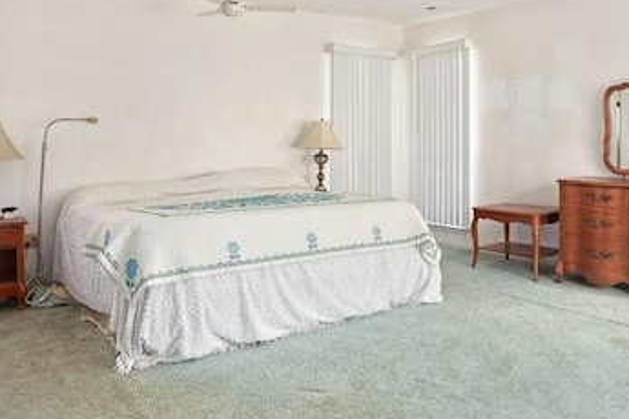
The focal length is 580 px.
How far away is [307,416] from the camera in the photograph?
2476 millimetres

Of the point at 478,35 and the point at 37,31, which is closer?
the point at 37,31

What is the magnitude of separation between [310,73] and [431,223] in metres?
2.14

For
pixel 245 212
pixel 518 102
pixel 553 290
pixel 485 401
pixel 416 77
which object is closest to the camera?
pixel 485 401

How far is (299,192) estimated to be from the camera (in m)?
4.80

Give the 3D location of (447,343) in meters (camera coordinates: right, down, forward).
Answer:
(0.75, 0.73, 3.24)

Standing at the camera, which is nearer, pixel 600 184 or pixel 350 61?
pixel 600 184

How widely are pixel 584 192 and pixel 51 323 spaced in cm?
380

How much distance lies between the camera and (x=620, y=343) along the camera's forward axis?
3.13 m

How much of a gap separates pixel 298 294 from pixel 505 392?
1.39m

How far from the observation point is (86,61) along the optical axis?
4786 millimetres

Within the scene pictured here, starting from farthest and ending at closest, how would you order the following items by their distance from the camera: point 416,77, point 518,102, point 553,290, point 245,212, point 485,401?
point 416,77, point 518,102, point 553,290, point 245,212, point 485,401

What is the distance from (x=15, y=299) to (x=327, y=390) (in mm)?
2672

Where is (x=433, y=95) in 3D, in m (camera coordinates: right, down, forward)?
(1.32, -1.27, 6.21)

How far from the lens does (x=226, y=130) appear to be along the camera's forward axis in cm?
549

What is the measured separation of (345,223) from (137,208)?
1356 millimetres

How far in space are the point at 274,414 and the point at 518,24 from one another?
433 centimetres

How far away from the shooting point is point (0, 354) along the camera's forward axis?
11.1ft

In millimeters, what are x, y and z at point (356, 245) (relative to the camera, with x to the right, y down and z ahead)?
(284, 219, 3780)

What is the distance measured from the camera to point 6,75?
14.8 ft

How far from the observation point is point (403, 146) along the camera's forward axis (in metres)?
6.63

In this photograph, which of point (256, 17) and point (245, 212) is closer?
point (245, 212)

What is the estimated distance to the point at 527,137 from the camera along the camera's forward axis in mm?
5297
